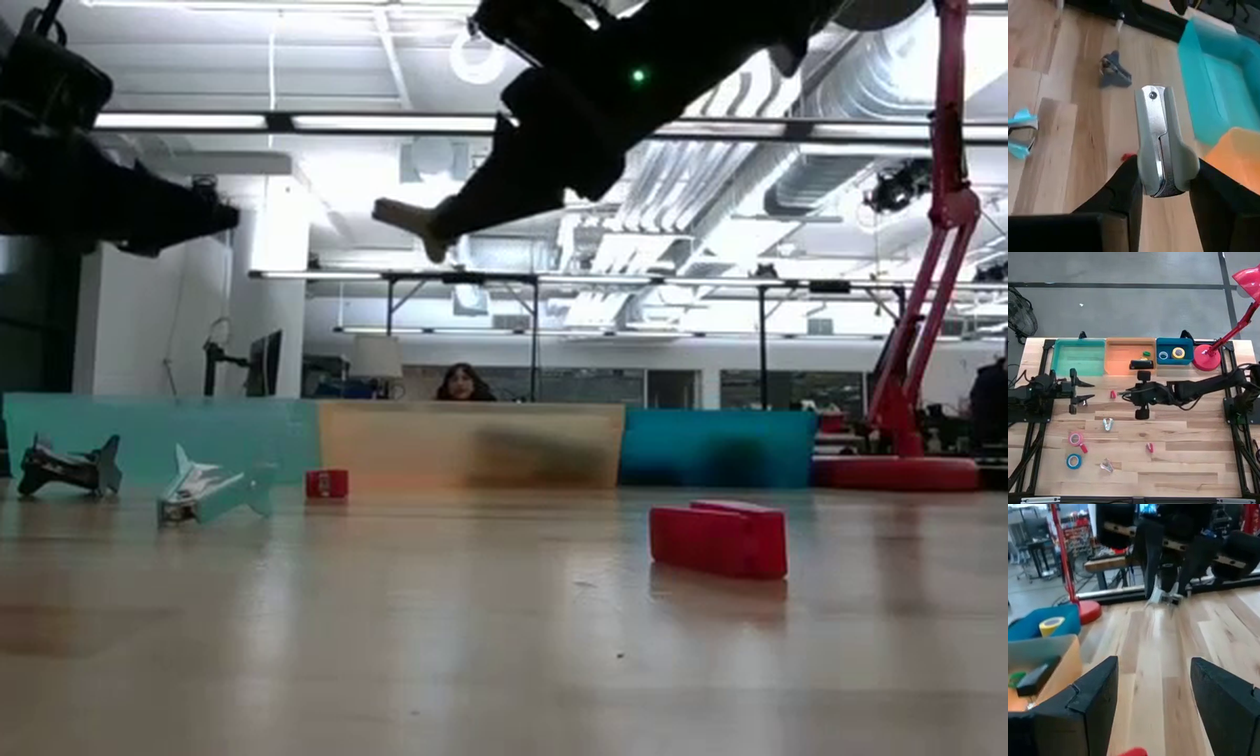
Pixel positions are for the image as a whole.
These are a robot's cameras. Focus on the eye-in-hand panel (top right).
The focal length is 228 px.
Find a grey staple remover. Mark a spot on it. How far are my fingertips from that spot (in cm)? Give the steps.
Where the fingertips would meet: pixel (1167, 165), depth: about 10.9 cm
Grey staple remover: pixel (1158, 143), depth: about 9.5 cm
Forward = object depth - fingertip depth = 9.5 - 10.9 = -1.4 cm
Right of the fingertips: about -0.5 cm
Down from the fingertips: about -1.1 cm
Total distance = sqrt(forward^2 + right^2 + down^2) = sqrt((-1.4)^2 + (-0.5)^2 + (-1.1)^2) = 1.8 cm
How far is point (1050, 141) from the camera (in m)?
0.25
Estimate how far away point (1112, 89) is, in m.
0.34
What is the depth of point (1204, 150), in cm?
34.3
